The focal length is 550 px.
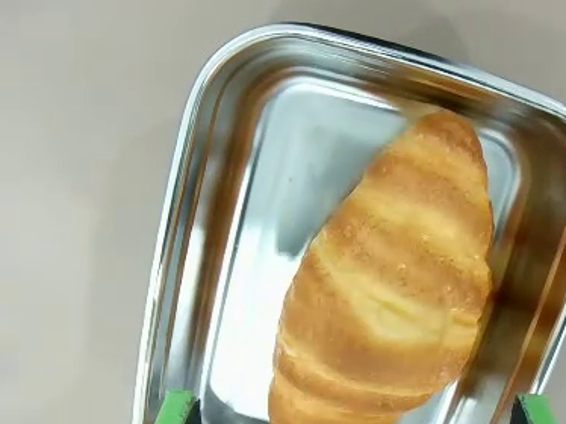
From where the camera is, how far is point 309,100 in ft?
0.653

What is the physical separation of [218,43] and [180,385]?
13.1cm

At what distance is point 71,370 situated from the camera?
0.240 meters

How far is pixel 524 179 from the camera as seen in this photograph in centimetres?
19.1

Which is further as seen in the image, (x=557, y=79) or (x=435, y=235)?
(x=557, y=79)

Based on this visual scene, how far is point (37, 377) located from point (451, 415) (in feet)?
0.637

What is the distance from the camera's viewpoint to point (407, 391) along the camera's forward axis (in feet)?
0.556

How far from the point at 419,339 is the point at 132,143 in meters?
0.133

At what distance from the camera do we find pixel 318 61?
0.176 metres

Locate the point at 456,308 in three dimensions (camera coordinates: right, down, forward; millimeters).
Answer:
(52, 29, 159)

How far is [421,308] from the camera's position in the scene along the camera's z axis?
6.23 inches

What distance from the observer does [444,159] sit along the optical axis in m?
0.165

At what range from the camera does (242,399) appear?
0.228 meters

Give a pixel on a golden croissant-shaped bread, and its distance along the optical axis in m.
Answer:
(389,293), 0.158 m

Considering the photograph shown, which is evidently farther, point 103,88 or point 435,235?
point 103,88

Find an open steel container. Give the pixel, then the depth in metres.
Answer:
[202, 156], 0.169 metres

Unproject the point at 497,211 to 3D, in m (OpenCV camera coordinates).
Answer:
(0.080, -0.001, 0.196)

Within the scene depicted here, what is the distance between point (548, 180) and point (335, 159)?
0.078 meters

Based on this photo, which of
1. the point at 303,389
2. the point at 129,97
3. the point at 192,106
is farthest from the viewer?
the point at 129,97
